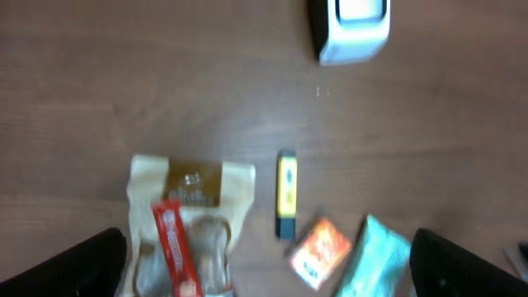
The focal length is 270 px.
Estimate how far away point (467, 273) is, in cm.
6.8
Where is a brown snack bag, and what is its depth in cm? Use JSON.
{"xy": [213, 186], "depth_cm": 34.2}
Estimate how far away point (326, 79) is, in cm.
39.9
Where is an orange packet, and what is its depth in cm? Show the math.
Location: (322, 251)
Edge pixels: (301, 276), (338, 231)
Size in the image = sqrt((338 - 301)**2 + (276 - 231)**2) = 58 px
Actual size ~ 7.6 cm
Distance from the camera = focal length * actual size / size in the image = 270 * 7.6 / 58 = 35.4 cm
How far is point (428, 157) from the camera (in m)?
0.421
